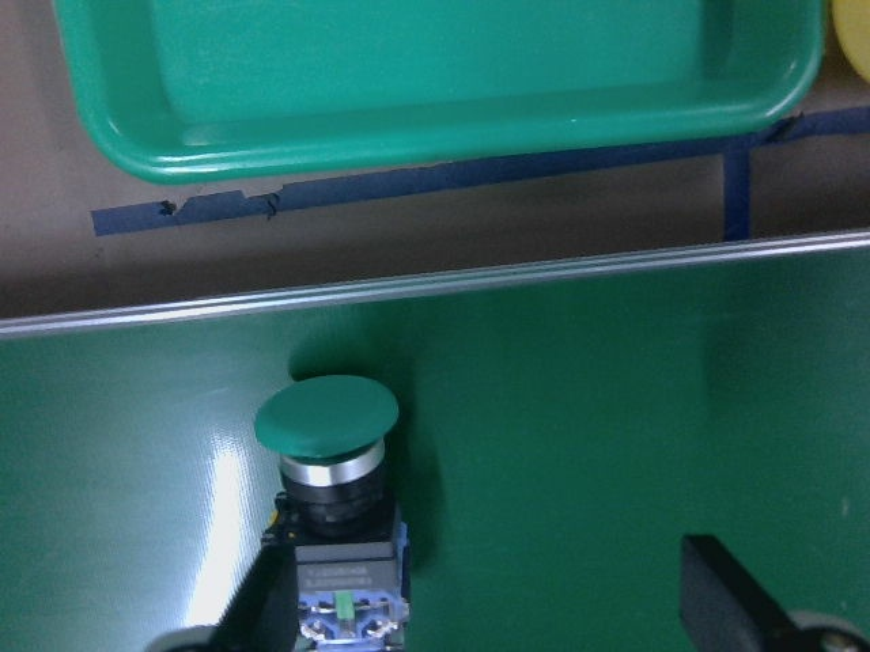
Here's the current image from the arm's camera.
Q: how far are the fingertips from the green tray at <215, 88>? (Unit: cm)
19
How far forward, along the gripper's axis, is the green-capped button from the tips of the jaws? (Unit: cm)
2
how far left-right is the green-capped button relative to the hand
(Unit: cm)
left by 4
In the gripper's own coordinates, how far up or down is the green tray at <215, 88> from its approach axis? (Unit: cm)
up by 14
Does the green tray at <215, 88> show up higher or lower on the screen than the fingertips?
higher
